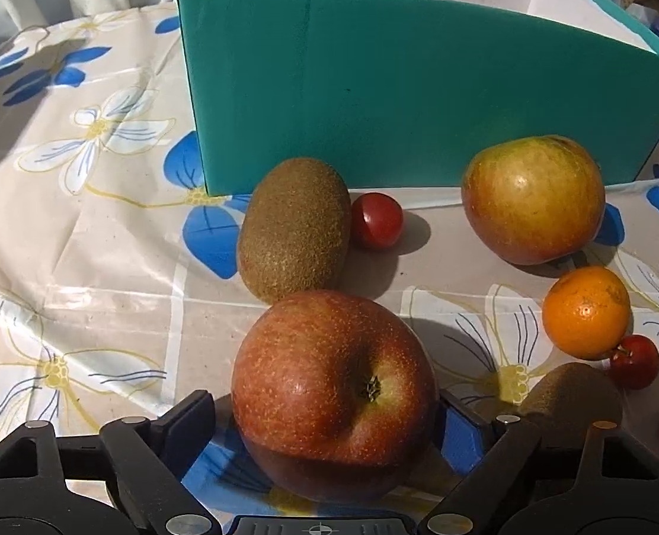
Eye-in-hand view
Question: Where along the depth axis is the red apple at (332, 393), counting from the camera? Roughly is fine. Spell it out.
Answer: one hundred six millimetres

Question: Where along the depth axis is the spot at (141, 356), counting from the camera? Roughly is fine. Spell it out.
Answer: one hundred sixty-eight millimetres

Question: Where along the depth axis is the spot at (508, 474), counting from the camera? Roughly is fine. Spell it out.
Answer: seventy-three millimetres

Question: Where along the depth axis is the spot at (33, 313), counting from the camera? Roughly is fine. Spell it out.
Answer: one hundred seventy-two millimetres

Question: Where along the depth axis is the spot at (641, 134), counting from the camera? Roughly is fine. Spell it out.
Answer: two hundred seventeen millimetres

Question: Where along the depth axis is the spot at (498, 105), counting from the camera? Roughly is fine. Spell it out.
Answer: one hundred ninety-five millimetres

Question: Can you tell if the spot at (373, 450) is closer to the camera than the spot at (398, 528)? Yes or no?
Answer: no

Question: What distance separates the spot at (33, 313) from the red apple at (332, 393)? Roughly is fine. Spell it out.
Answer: one hundred fifty-three millimetres

